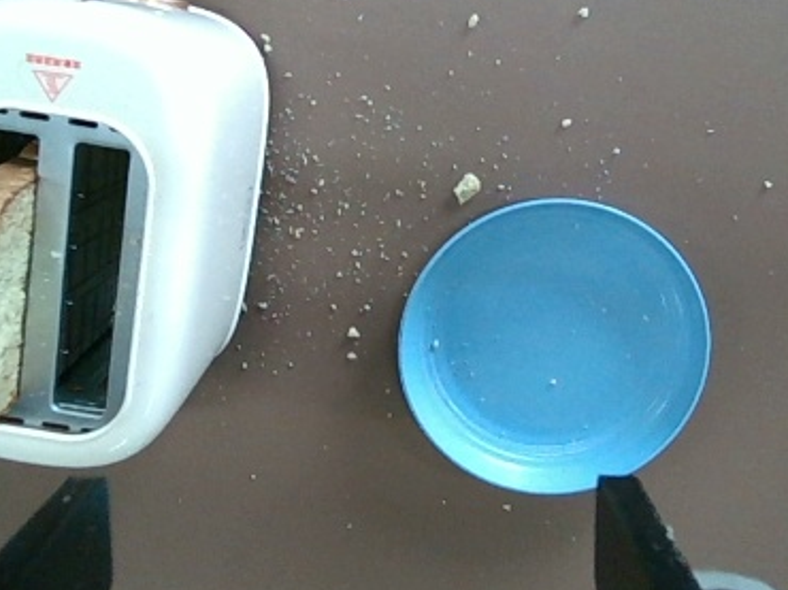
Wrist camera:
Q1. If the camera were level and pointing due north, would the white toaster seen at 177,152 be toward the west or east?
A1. west

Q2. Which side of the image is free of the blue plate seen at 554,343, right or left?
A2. left

